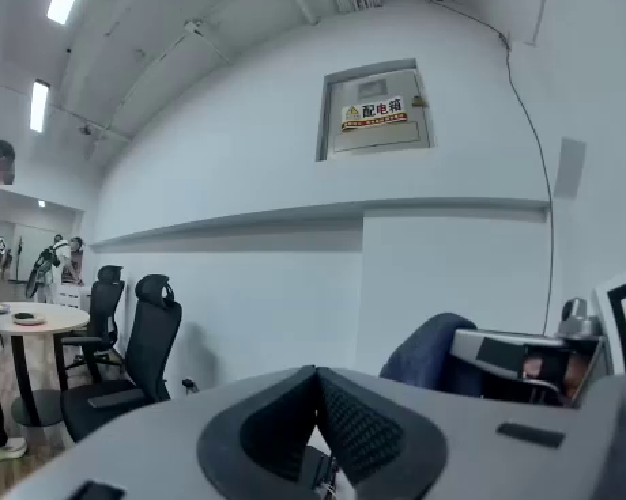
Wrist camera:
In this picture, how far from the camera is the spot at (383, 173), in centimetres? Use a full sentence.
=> Seen from the camera, the spot at (383, 173) lies at a depth of 69.8 centimetres.
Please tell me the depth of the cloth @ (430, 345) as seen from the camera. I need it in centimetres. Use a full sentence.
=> The cloth @ (430, 345) is at a depth of 15.3 centimetres.
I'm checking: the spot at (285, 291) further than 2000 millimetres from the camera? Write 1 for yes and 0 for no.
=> 0
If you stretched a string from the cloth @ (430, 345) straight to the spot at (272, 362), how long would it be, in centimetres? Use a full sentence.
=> A string stretched from the cloth @ (430, 345) to the spot at (272, 362) would measure 95.6 centimetres.
